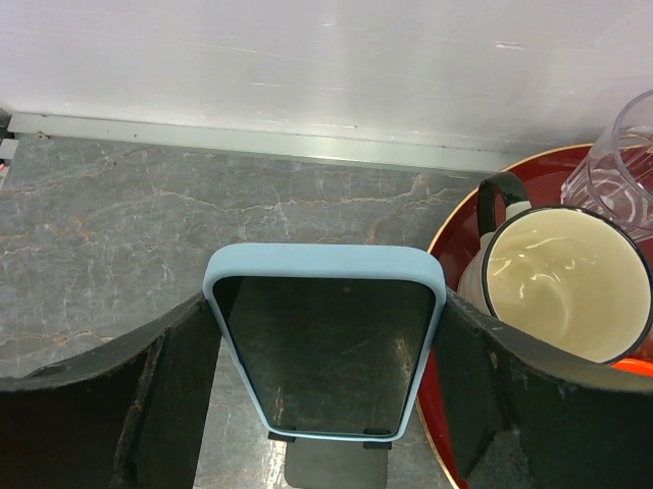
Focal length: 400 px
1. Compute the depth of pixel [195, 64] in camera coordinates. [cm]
29.5
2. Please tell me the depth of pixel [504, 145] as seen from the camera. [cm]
33.7
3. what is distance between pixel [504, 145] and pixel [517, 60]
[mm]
98
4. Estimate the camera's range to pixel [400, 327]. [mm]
129
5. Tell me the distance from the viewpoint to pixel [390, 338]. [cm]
13.4
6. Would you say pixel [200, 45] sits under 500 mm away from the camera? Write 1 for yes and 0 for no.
1
